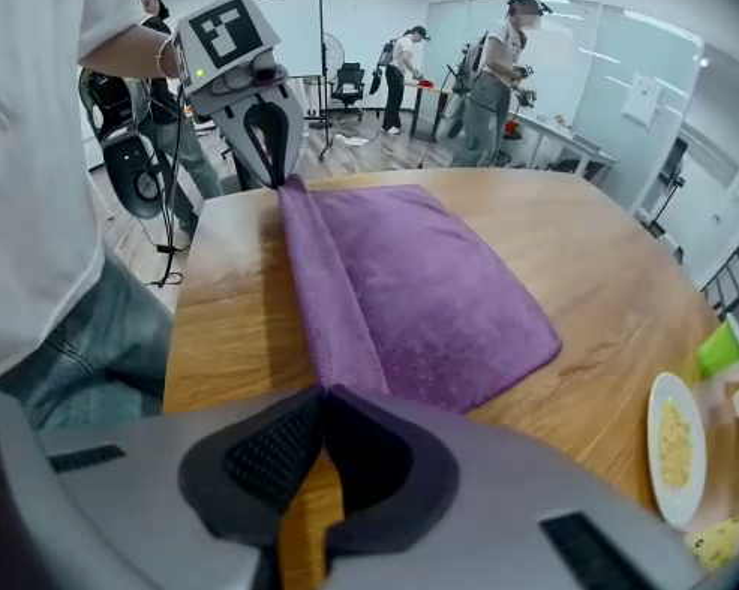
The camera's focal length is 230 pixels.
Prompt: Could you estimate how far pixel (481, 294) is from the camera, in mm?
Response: roughly 199 mm

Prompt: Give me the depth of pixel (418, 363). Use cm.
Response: roughly 15.4 cm

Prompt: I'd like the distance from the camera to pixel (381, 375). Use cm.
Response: roughly 14.4 cm

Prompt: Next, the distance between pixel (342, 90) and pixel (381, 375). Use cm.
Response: roughly 460.6 cm

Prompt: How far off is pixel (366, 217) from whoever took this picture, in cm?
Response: roughly 24.7 cm

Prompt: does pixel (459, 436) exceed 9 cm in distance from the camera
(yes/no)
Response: no

